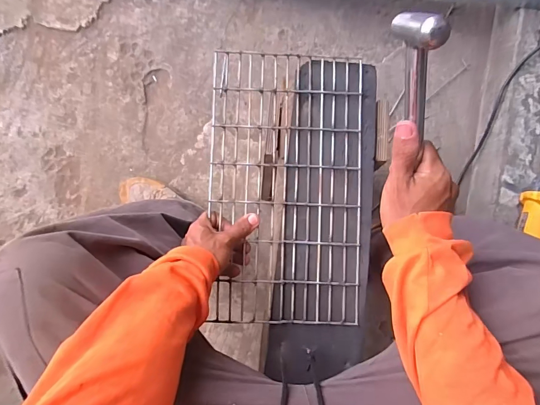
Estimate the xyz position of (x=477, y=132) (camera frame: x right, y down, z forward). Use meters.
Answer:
(0.473, -0.159, 0.803)

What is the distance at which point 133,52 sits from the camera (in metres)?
0.86

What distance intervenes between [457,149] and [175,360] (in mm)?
754

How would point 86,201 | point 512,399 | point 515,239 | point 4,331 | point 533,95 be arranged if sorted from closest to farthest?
1. point 512,399
2. point 4,331
3. point 515,239
4. point 533,95
5. point 86,201

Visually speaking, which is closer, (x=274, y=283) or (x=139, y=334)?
(x=139, y=334)

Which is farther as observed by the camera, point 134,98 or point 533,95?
point 134,98

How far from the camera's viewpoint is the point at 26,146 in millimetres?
840

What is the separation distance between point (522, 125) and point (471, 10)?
1.045 ft

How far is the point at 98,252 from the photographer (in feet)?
1.29

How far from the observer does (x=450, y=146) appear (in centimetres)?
80.0

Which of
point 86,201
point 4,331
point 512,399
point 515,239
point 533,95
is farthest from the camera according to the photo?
point 86,201

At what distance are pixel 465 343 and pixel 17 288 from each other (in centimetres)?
38.9

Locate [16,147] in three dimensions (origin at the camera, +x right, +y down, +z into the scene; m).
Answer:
(-0.609, -0.132, 0.847)

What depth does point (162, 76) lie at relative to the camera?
85.0 centimetres

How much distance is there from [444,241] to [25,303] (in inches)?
15.35

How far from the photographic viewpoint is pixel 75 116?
85.6cm

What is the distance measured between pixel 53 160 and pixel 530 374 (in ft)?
3.13

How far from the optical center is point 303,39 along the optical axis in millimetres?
840

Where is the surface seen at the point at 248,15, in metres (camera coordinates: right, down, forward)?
(-0.052, -0.448, 0.848)

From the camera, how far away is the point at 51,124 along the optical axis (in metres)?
0.85

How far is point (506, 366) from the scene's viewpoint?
285 millimetres

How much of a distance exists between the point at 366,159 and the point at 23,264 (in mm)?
432

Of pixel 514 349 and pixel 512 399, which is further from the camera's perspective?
pixel 514 349
